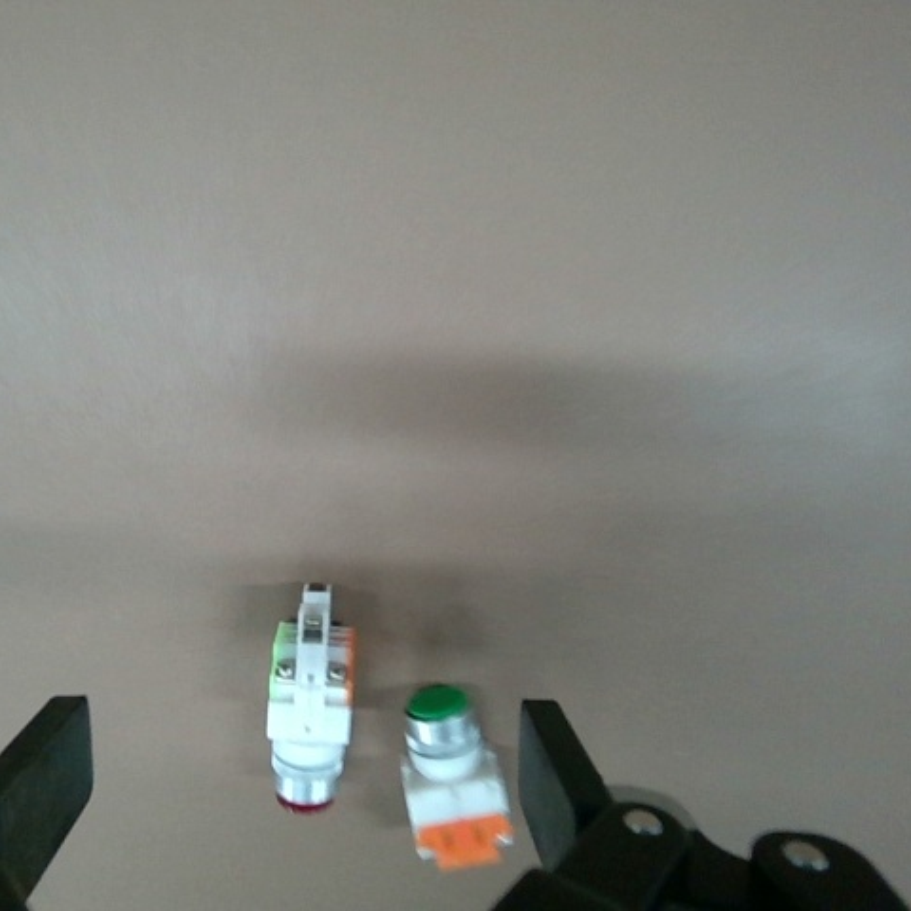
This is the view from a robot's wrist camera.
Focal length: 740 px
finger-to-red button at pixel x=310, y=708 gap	4.4 in
